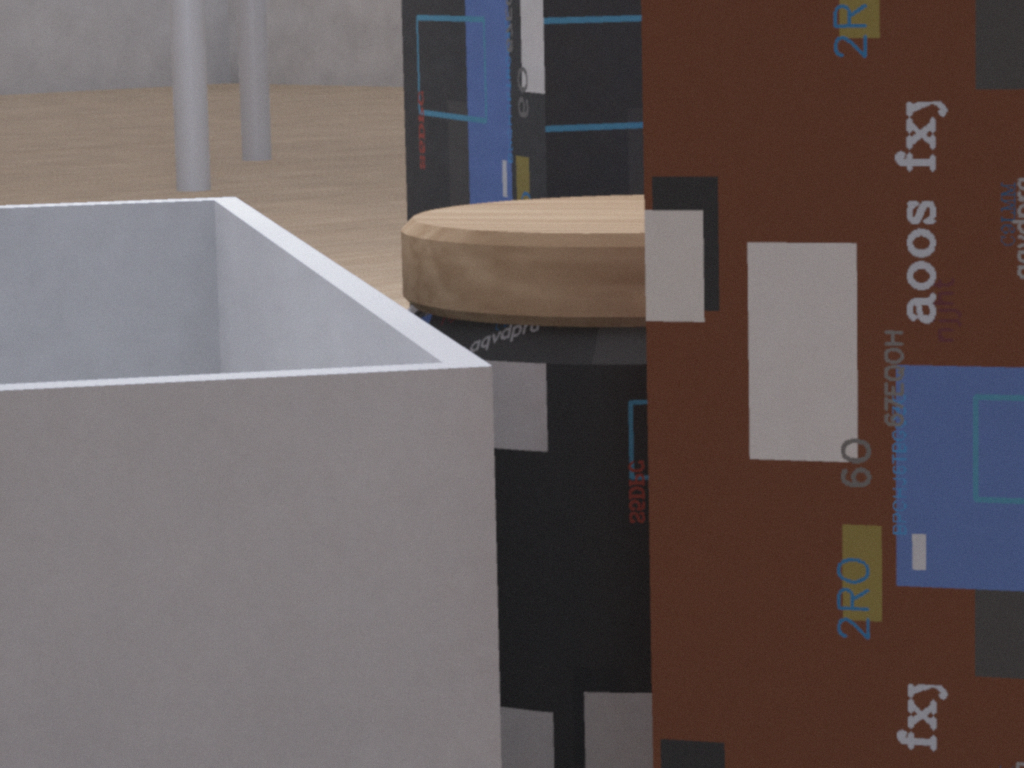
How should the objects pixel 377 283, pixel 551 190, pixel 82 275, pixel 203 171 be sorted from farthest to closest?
pixel 203 171
pixel 377 283
pixel 82 275
pixel 551 190

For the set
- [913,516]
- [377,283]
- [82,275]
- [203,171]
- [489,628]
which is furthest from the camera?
[203,171]

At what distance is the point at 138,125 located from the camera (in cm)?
342.3

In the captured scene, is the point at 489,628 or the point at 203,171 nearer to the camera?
the point at 489,628

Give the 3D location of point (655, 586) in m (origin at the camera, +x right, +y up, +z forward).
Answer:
(0.018, -0.025, 0.351)

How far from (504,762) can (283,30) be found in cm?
423.7

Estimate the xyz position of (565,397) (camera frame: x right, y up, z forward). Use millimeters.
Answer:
(8, -2, 449)

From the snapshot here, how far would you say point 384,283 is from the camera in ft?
5.244

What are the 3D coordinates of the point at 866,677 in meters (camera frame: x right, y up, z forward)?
(0.043, -0.035, 0.345)

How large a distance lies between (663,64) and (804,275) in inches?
1.19

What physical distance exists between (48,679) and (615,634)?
12.2cm

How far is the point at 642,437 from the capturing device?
0.448 m

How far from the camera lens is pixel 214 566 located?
358mm

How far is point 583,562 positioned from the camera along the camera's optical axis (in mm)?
452

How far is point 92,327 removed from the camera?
0.645 meters

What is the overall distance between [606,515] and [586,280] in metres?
0.037

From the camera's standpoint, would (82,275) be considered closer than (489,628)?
No

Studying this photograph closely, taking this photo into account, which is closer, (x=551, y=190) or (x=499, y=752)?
(x=499, y=752)

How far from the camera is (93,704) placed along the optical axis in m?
0.358

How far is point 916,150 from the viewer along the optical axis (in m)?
0.334

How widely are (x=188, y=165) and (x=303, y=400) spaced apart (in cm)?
199.1

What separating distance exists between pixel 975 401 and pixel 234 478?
3.61 inches

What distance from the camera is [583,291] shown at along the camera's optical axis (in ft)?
1.475
